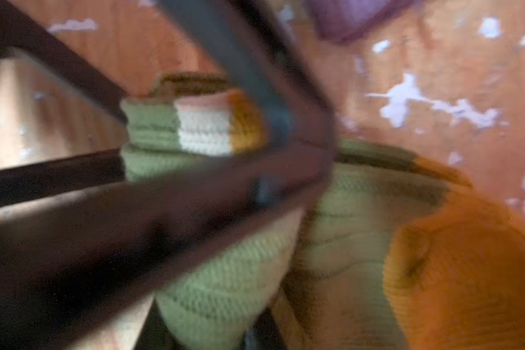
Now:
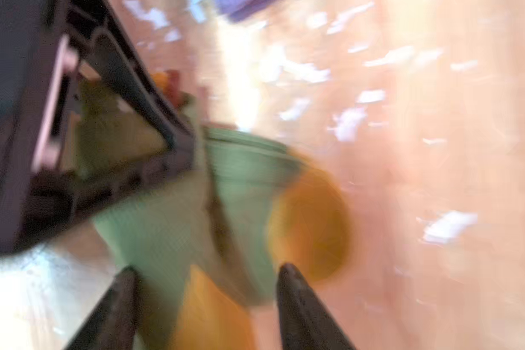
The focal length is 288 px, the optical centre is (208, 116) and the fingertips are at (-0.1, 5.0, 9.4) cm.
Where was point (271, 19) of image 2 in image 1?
[407, 32]
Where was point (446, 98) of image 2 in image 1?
out of view
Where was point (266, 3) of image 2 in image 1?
[402, 8]
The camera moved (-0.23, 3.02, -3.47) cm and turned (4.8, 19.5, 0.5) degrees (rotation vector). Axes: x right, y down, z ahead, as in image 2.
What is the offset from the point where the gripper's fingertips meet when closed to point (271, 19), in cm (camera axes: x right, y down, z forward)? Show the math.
In image 1: (407, 32)
Lens distortion: small
Corrected for the turn = (407, 32) rotated by (-4.8, -19.5, -0.5) degrees = (283, 67)
Shift in y = 67 - 19 = 48 px
Pixels from centre = 67 - 116 = -49 px
Depth = (focal length · move down - pixels from centre · move ahead) / shift = (288 · 3.02 - (-49) · (-3.47)) / 48 = (869.76 - 170.03) / 48 = 699.73 / 48 = 14.6 cm
Right of the camera ≈ 3.2 cm
Down from the camera ≈ -4.6 cm
From the fingertips = (right, down, depth) - fingertips = (3.2, -4.6, 14.6) - (-0.1, 5.0, 9.4) = (3.3, -9.6, 5.2) cm
Would the fingertips close on that exact spot? no
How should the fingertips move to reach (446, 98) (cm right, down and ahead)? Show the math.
In image 1: out of view, so can't triangulate
Depth ≈ 17.8 cm
Right of the camera = (x - centre x) · depth / focal length = (446 - 208) · 17.8 / 288 = 14.7 cm
Down from the camera = (y - centre y) · depth / focal length = (98 - 116) · 17.8 / 288 = -1.1 cm
From the fingertips = (right, down, depth) - fingertips = (14.7, -1.1, 17.8) - (-0.1, 5.0, 9.4) = (14.8, -6.1, 8.4) cm
Would the fingertips close on that exact spot? no
